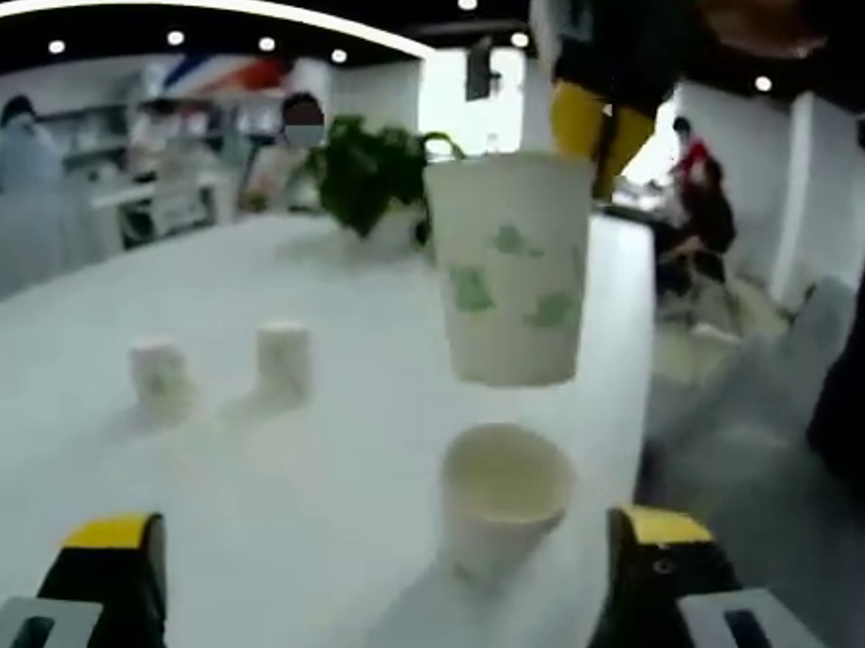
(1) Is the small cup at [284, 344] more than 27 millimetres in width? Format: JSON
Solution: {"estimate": true}
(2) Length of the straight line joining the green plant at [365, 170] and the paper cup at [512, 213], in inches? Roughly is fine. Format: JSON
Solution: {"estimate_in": 25}
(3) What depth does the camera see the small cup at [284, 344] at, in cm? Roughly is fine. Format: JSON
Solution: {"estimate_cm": 37}
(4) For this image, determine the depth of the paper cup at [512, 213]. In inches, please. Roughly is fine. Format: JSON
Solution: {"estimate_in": 5}
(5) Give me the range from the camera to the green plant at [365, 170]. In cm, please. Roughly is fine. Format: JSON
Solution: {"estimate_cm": 71}
